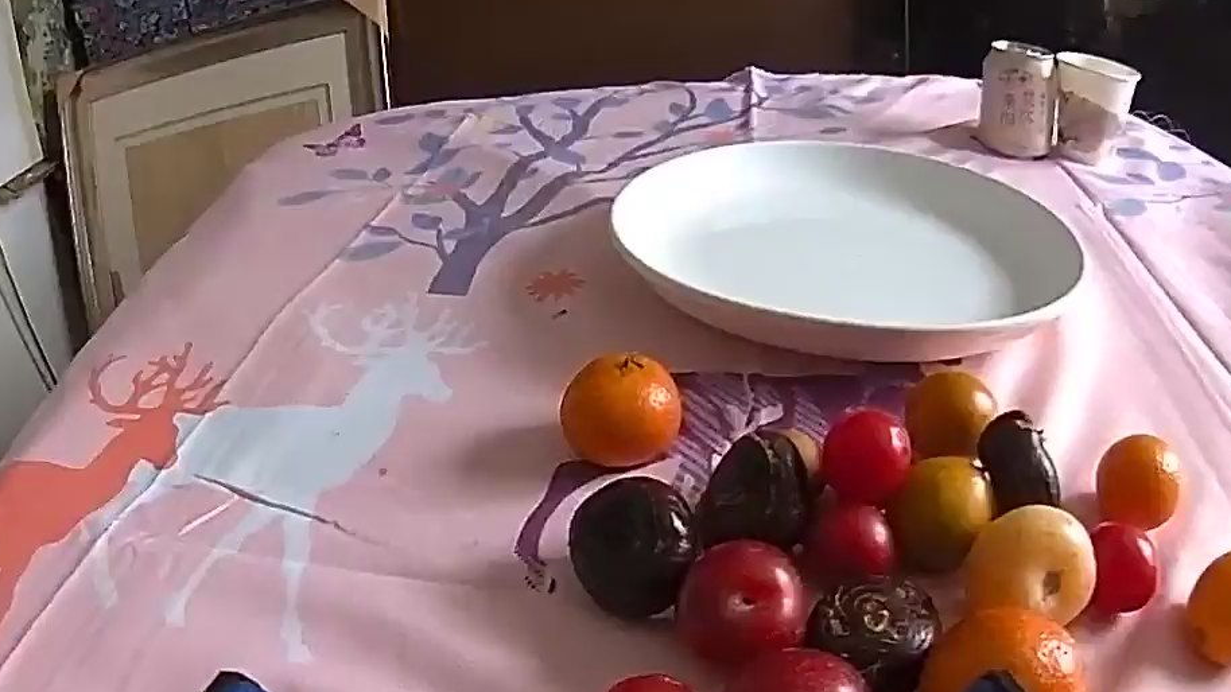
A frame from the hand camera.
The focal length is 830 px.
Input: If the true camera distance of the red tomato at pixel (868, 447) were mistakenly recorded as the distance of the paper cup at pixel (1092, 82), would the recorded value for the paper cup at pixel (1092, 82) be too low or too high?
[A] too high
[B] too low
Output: B
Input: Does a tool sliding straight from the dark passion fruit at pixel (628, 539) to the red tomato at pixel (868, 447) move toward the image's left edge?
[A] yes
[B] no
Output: B
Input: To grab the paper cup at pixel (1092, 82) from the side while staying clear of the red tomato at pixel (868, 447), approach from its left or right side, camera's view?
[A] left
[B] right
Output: B
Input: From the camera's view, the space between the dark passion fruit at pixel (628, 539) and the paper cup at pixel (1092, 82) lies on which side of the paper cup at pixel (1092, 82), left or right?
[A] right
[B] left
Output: B
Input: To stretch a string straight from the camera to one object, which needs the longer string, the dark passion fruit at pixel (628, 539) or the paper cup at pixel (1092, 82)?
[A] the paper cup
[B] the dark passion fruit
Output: A
